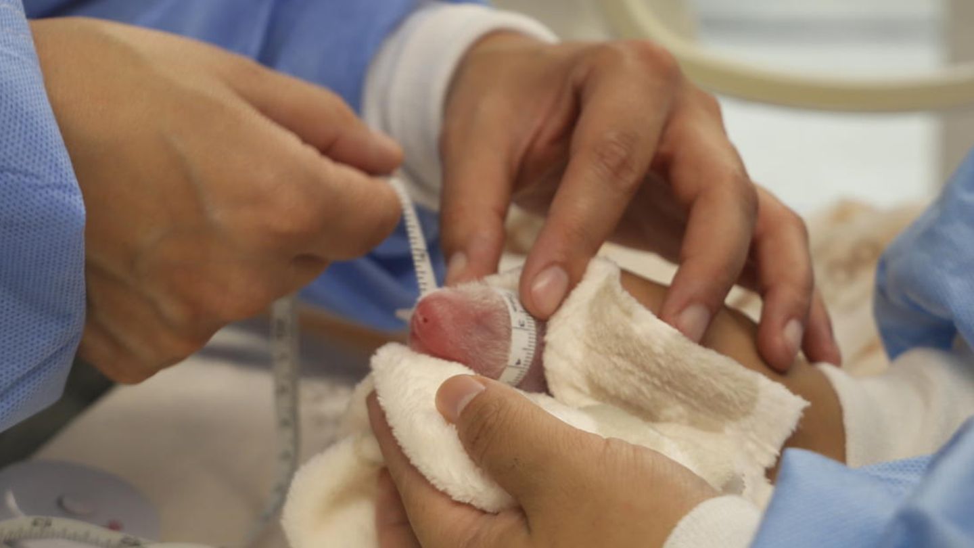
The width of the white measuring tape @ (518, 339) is 8 mm.
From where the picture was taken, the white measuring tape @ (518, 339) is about 443 mm away.
